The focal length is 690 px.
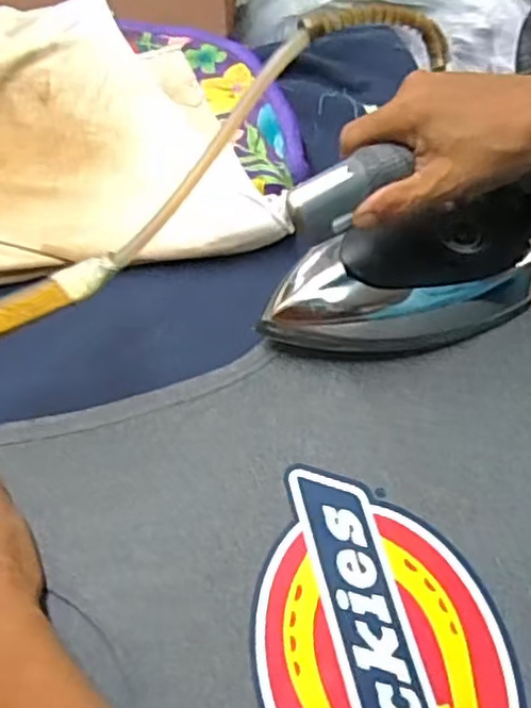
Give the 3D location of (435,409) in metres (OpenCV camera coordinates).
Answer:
(0.110, 0.037, 0.452)

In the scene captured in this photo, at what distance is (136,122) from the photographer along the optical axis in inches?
22.18

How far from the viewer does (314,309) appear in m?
0.448

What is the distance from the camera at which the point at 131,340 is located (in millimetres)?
492

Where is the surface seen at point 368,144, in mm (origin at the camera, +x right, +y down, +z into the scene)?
(56, -113, 379)

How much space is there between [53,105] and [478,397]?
40.7 cm

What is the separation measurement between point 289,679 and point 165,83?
18.13 inches

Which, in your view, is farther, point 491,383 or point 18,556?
point 491,383

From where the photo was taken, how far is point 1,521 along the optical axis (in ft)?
1.303

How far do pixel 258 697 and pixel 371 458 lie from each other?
0.154 m

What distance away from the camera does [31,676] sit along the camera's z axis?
30.4cm

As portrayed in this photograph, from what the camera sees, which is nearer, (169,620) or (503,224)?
(169,620)

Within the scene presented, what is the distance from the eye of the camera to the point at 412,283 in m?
0.440

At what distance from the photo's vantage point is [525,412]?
0.447 meters

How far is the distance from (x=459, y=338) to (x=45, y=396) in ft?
0.930

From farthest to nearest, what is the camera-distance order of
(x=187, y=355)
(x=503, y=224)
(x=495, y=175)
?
(x=187, y=355)
(x=503, y=224)
(x=495, y=175)

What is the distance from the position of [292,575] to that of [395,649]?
6.9 cm

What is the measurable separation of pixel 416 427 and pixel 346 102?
0.990 feet

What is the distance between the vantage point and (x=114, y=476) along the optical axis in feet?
1.420

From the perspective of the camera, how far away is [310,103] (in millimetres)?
595

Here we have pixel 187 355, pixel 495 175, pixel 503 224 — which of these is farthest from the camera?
pixel 187 355

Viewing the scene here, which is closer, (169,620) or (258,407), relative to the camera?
(169,620)

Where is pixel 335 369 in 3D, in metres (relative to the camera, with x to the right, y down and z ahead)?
(0.047, 0.012, 0.468)
